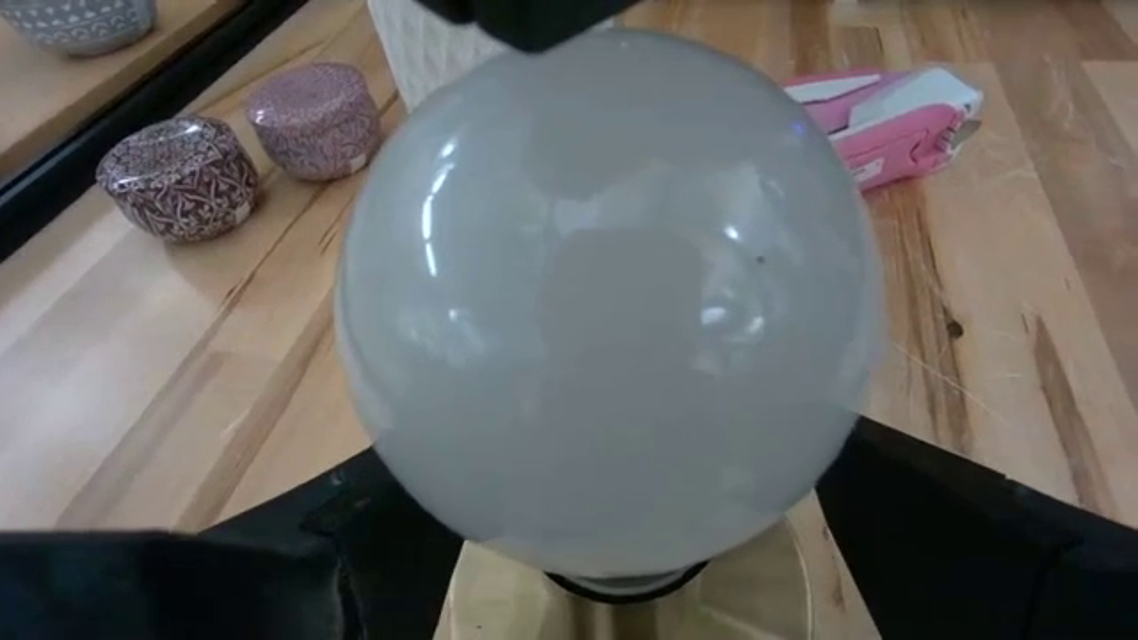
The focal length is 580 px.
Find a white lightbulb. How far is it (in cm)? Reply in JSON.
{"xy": [605, 304], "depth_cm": 6.0}
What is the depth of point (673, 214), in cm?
6.1
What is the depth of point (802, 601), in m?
0.16
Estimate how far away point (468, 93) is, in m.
0.07
